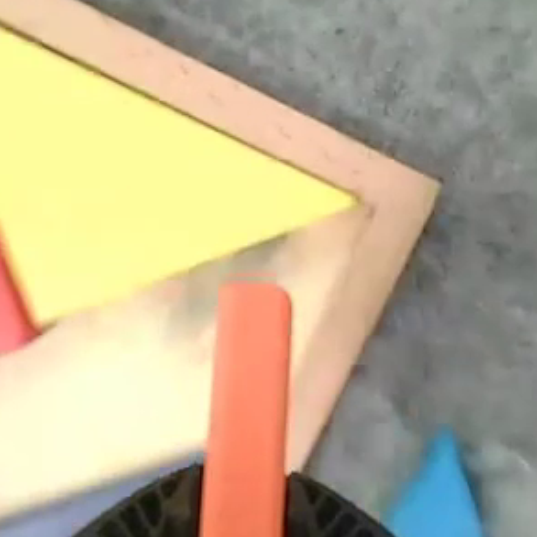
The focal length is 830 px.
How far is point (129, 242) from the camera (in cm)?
17.5
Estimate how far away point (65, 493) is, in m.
0.19
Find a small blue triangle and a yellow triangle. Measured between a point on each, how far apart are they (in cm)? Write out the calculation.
Small blue triangle: pixel (433, 519), depth ~ 18.7 cm
Yellow triangle: pixel (112, 191), depth ~ 17.3 cm
Difference across the image ~ 9.9 cm
Depth difference = 18.7 - 17.3 = 1.4 cm
Distance = sqrt(difference across the image**2 + depth difference**2) = sqrt(9.9**2 + 1.4**2) = 10.0 cm
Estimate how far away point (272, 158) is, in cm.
17.0
